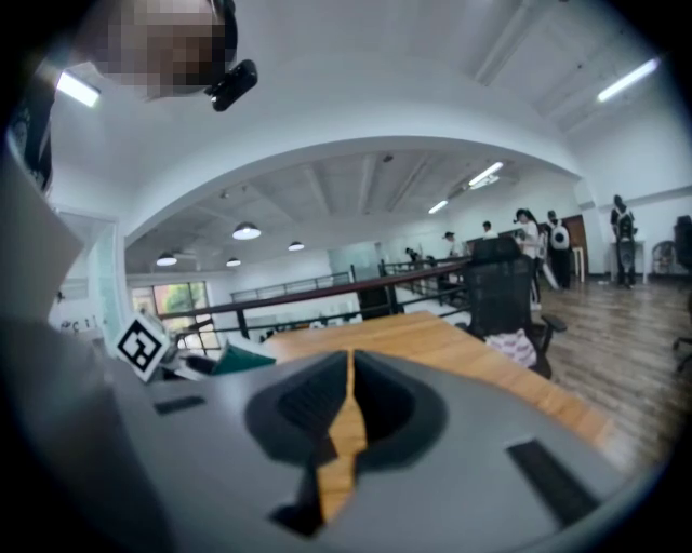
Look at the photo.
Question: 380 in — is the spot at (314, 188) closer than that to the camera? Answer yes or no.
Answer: Yes

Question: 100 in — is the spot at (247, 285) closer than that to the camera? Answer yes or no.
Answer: No

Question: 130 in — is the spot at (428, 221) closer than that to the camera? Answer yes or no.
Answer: No

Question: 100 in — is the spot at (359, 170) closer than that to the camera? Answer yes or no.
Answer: No

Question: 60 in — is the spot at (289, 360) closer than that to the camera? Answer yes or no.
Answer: Yes

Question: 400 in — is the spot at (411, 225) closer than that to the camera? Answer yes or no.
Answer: Yes

